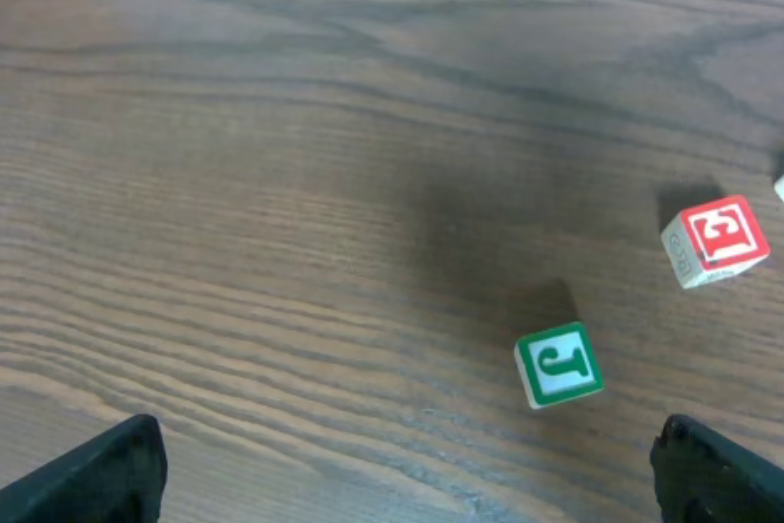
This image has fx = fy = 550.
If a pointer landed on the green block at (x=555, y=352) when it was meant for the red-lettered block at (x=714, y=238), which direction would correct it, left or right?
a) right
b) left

a

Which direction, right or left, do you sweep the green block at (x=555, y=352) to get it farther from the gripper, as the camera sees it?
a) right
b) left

a

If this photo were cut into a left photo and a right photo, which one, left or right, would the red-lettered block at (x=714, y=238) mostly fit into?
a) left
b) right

b

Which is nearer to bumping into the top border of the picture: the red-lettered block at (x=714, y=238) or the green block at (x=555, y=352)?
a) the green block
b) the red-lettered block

b

